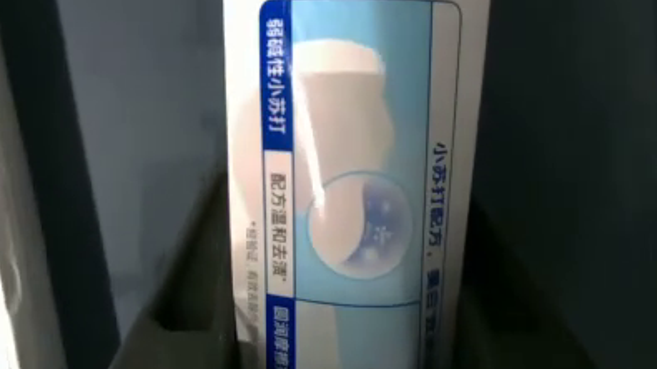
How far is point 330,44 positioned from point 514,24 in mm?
184

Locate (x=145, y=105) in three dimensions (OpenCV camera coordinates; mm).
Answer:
(-60, -25, 172)

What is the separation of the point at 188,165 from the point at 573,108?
0.541 feet

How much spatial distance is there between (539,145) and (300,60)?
187mm

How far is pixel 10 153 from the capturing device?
0.129 metres

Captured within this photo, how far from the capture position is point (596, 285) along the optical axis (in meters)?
0.242

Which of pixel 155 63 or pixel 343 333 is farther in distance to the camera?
pixel 155 63

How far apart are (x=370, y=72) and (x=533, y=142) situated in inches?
7.11

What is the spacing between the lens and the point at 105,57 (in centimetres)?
16.8

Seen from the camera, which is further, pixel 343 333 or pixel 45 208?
pixel 45 208

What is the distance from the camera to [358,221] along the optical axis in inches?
3.07

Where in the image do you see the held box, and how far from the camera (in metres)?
[355, 188], 0.077 metres

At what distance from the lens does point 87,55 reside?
16.7cm

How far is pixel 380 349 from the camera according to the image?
3.27 inches

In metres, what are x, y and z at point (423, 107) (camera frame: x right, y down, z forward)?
(0.012, -0.010, 0.076)

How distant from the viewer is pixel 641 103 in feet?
0.819

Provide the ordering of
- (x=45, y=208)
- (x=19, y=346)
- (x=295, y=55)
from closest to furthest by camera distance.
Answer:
(x=295, y=55), (x=19, y=346), (x=45, y=208)

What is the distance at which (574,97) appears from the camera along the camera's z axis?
243mm
